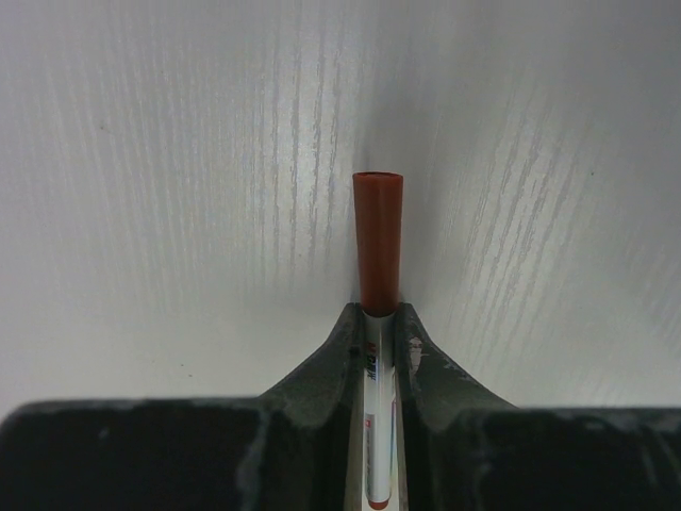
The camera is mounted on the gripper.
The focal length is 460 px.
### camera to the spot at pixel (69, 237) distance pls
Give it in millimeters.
Maybe 152 millimeters.

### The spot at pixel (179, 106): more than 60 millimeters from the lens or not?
yes

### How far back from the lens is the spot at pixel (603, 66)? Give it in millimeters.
That's 108 millimeters.

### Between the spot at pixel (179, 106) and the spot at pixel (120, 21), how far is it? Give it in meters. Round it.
Roughly 0.02 meters in a straight line.

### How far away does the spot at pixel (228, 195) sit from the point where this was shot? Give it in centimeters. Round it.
Maybe 14 centimeters.

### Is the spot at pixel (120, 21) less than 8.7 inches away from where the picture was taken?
yes

